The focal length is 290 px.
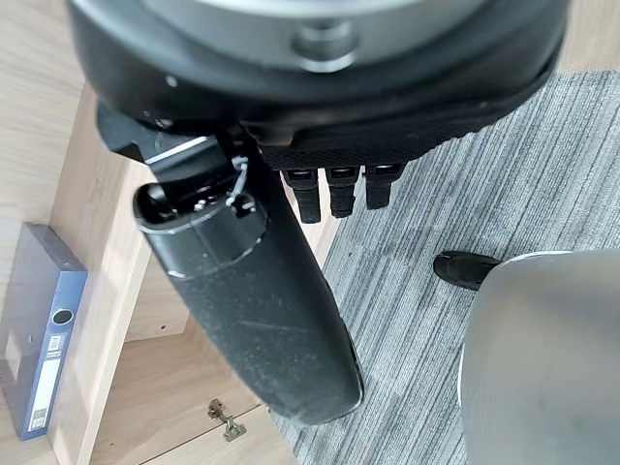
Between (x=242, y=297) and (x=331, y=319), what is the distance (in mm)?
26

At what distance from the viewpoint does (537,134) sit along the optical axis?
521 millimetres

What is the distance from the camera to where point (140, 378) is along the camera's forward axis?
621mm

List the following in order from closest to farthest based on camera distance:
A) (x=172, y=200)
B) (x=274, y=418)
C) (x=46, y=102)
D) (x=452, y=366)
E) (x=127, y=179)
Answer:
(x=172, y=200), (x=127, y=179), (x=46, y=102), (x=452, y=366), (x=274, y=418)

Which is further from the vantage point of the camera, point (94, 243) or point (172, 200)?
point (94, 243)

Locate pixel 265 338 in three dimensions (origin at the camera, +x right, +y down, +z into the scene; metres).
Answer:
(-0.010, 0.023, 0.070)

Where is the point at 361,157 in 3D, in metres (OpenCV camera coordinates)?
(0.013, -0.020, 0.070)

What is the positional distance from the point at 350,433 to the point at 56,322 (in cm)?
61.3

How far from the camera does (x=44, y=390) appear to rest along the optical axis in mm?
443

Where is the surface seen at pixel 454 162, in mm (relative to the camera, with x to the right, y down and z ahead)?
(296, -161, 591)

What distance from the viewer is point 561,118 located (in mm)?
504

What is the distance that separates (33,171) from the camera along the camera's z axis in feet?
1.630

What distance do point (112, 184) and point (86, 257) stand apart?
12.1 centimetres

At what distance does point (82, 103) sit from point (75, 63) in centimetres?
6.1

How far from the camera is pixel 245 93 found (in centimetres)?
4.6

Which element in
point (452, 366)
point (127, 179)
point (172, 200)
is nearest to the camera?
point (172, 200)

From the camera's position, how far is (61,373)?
0.451 metres

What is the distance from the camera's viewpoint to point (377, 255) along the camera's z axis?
2.196ft

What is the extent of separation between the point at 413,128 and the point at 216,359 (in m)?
0.831

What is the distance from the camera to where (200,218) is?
55 mm

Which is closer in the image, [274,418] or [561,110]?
[561,110]

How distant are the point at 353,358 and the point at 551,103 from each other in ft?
2.153

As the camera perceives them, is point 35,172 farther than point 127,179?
Yes
